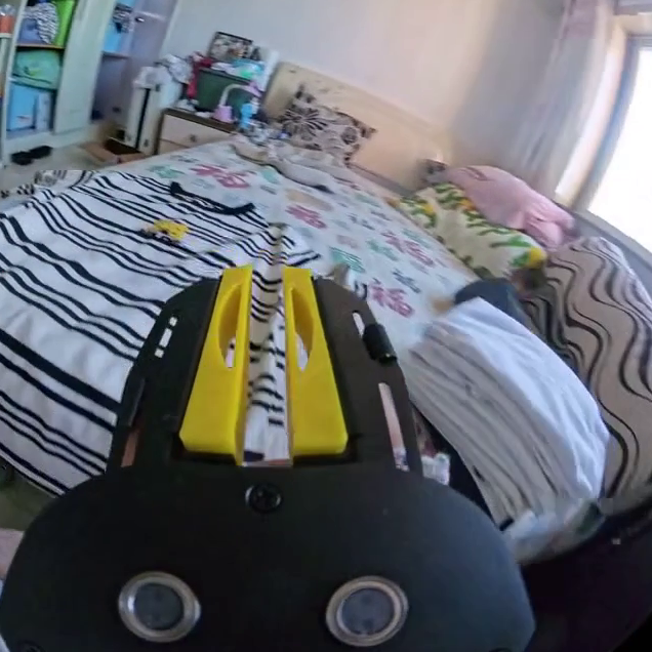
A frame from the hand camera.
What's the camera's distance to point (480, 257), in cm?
130.1 cm.
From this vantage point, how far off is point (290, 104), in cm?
164.6 cm.
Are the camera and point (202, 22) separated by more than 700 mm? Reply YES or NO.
YES.
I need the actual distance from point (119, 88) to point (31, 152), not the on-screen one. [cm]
117.0 cm.
